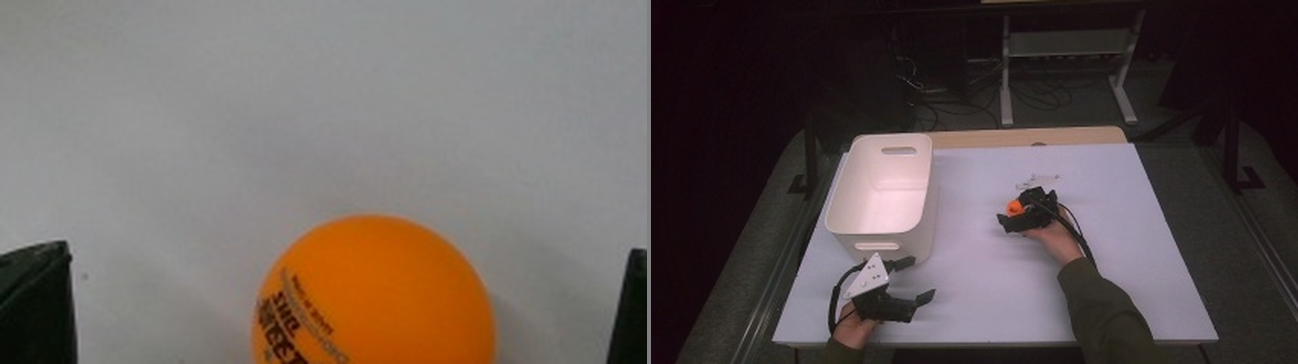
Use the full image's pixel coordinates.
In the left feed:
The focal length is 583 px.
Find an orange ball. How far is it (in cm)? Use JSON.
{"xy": [376, 336], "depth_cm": 8.2}
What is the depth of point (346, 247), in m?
0.09
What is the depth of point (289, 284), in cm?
8.9
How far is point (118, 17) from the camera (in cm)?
17.7
